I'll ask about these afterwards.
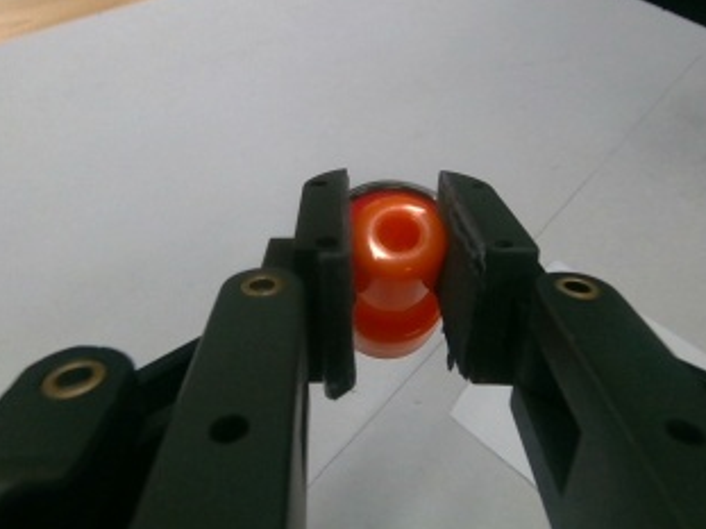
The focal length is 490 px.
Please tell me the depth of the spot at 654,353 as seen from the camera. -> roughly 0.062 meters
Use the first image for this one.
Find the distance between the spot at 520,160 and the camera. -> roughly 0.278 meters
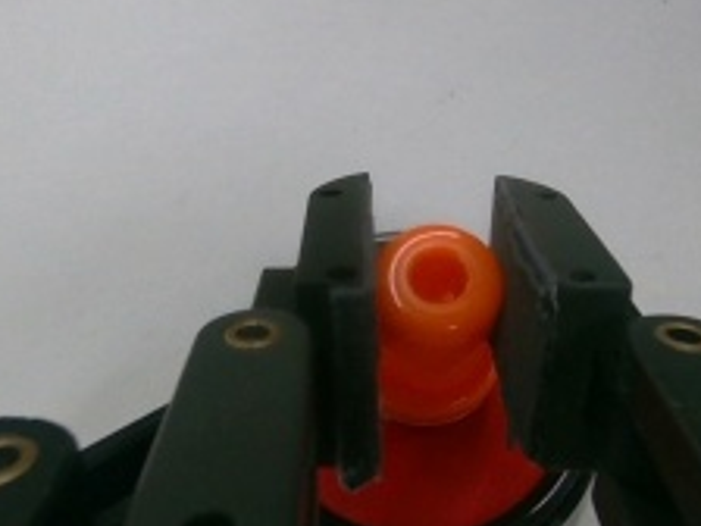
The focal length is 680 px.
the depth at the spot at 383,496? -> roughly 0.111 meters
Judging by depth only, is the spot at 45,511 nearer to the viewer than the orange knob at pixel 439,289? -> yes
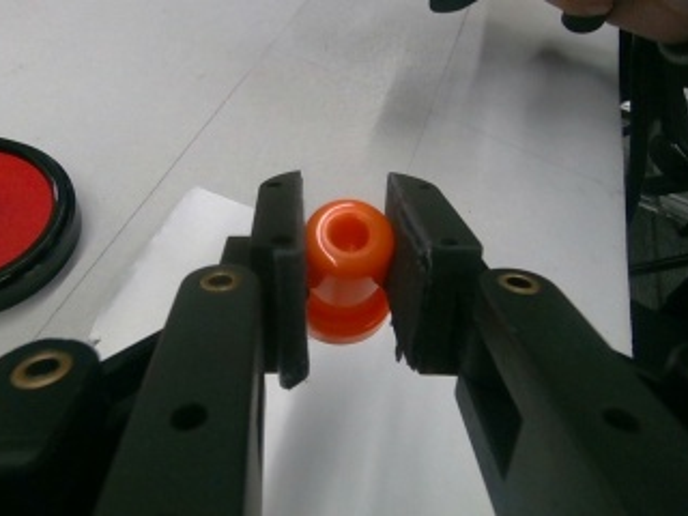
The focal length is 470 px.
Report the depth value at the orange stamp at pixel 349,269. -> roughly 0.095 meters
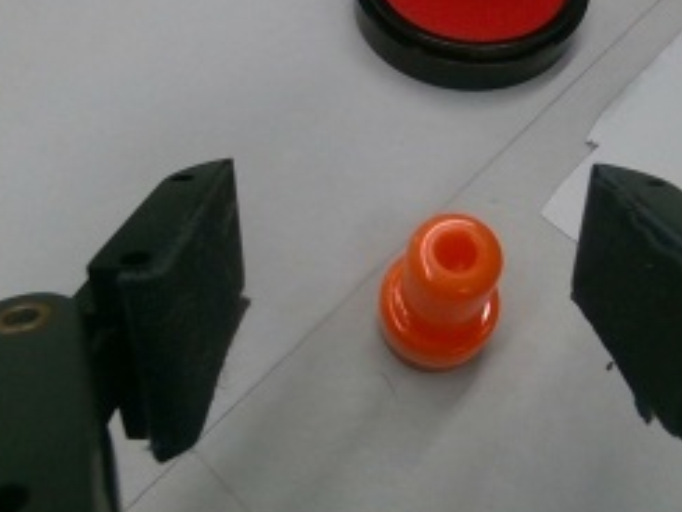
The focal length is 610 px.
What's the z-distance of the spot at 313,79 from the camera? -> roughly 0.174 meters
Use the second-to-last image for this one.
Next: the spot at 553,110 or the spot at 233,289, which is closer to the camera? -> the spot at 233,289
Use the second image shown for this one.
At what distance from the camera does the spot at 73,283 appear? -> roughly 0.150 meters
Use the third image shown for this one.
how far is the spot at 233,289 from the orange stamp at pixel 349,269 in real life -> roughly 0.030 meters
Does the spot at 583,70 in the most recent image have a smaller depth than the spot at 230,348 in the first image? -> no
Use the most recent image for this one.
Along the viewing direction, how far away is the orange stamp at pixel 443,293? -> roughly 0.108 meters
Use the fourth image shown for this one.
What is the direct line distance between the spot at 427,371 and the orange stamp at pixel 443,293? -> roughly 0.034 meters
